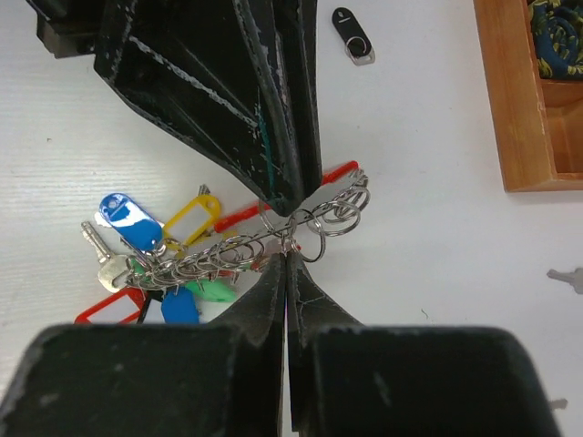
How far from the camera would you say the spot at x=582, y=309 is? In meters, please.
0.338
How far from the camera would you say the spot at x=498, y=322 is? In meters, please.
0.312
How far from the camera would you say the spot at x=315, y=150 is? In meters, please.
0.136
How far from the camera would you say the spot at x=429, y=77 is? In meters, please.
0.329
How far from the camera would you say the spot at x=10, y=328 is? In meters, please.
0.221
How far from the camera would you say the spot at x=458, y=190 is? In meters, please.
0.320
